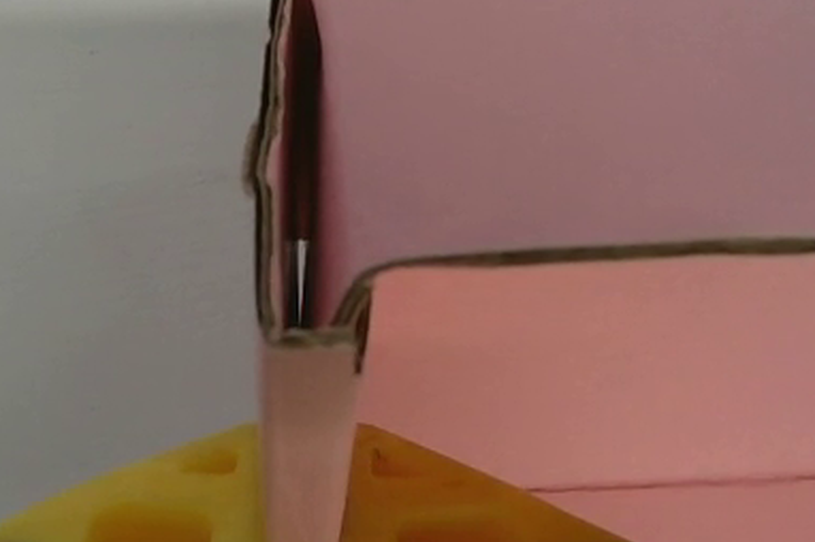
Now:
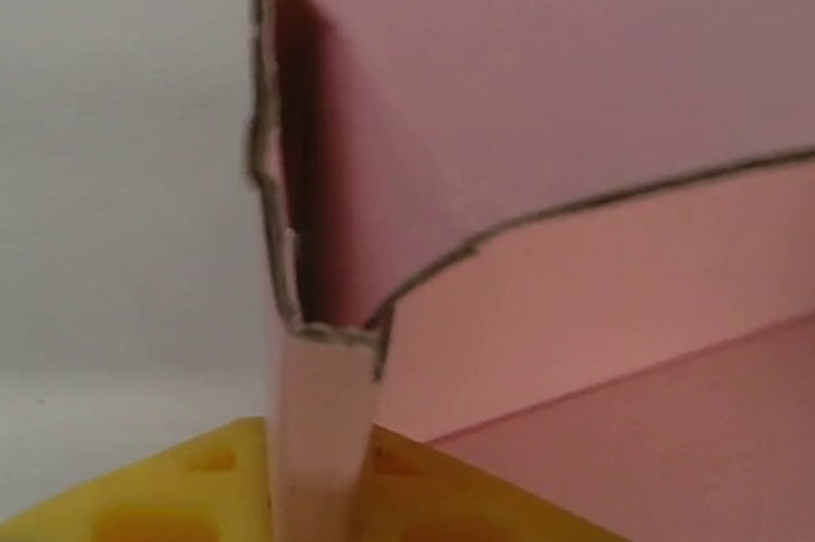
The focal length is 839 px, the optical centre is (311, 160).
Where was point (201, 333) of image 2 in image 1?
[239, 392]
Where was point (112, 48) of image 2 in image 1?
[95, 145]
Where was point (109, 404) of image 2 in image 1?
hidden
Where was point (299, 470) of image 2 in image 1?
on the gripper
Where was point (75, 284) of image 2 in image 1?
[109, 370]
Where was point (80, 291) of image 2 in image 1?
[114, 375]
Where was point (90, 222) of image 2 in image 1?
[110, 309]
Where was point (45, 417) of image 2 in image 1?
hidden
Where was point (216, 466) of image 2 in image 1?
on the gripper
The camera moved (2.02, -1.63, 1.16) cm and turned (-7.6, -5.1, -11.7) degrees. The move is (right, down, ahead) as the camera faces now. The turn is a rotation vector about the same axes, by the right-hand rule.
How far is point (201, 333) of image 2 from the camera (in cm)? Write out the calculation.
Match in image 1: (239, 392)
Lens distortion: small
Corrected for the turn = (239, 392) rotated by (7.6, 5.1, 11.7) degrees = (281, 264)
Shift in x = 281 - 201 = 80 px
Pixels from centre = 281 - 311 = -30 px
Depth = (focal length * move right - pixels from centre * move ahead) / shift = (839 * 2.02 - (-30) * 1.16) / 80 = (1694.78 - (-34.8)) / 80 = 1729.58 / 80 = 21.6 cm
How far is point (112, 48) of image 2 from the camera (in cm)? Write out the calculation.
Match in image 1: (95, 145)
Lens distortion: small
Corrected for the turn = (95, 145) rotated by (7.6, 5.1, 11.7) degrees = (189, -1)
Shift in x = 189 - 112 = 77 px
Pixels from centre = 189 - 311 = -122 px
Depth = (focal length * move right - pixels from centre * move ahead) / shift = (839 * 2.02 - (-122) * 1.16) / 77 = (1694.78 - (-141.52)) / 77 = 1836.3 / 77 = 23.8 cm
